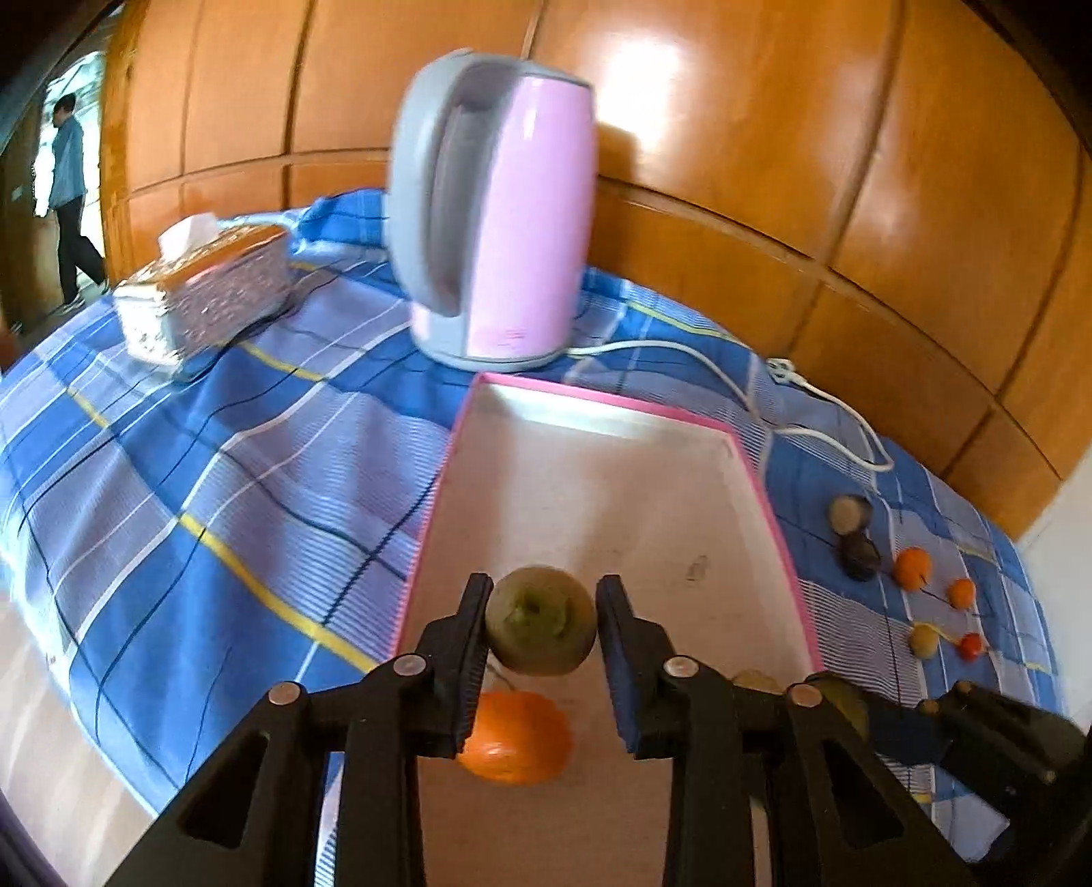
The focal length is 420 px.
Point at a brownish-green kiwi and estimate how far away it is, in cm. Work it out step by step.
Pixel: (540, 621)
Edge pixels: (485, 621), (596, 621)
Apparent size = 596 − 485 = 111 px
Physical size ≈ 2.7 cm
Depth = focal length × physical size ÷ apparent size = 420 × 2.7 ÷ 111 = 10.2 cm
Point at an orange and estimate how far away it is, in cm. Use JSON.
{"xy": [516, 736], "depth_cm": 11.3}
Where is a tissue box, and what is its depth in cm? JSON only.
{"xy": [205, 293], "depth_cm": 24.3}
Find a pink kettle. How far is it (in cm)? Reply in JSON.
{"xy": [506, 211], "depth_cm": 23.5}
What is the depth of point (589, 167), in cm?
24.8
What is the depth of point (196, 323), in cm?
24.6
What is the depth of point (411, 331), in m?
0.351
